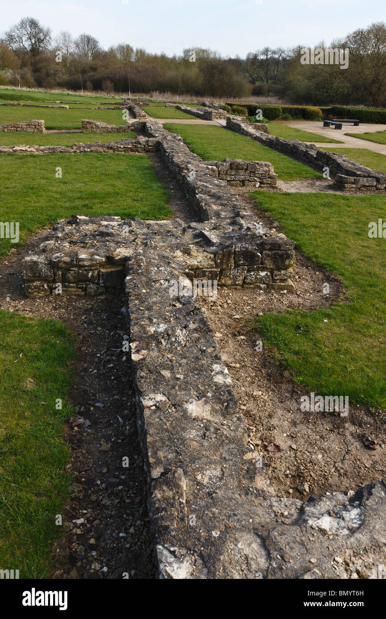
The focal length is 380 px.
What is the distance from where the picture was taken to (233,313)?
5.59m

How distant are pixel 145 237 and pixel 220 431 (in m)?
4.23

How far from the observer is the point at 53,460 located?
10.4 feet

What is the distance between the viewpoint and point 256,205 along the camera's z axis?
1016cm

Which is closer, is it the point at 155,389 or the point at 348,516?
the point at 348,516

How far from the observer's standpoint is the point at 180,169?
11586mm

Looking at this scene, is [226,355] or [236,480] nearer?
[236,480]

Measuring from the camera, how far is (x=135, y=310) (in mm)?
4430

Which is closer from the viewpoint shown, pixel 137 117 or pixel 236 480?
pixel 236 480

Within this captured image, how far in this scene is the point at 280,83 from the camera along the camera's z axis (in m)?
53.6

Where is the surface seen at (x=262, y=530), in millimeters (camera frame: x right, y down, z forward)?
(422, 1347, 2318)

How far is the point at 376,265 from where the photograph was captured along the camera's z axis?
6.97 meters

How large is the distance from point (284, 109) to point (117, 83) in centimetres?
3388

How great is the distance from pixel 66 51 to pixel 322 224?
231 ft

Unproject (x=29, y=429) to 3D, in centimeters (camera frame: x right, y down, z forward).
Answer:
(-146, 108, 341)

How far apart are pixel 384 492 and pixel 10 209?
8.89m

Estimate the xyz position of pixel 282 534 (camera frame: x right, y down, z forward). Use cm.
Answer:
(55, 137, 231)

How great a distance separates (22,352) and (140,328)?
4.81 feet

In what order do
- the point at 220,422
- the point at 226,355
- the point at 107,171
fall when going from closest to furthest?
the point at 220,422 → the point at 226,355 → the point at 107,171

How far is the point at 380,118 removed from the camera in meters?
31.6

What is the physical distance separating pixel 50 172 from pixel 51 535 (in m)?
11.7

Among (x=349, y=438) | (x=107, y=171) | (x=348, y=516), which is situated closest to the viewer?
(x=348, y=516)

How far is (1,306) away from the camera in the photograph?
5395 mm
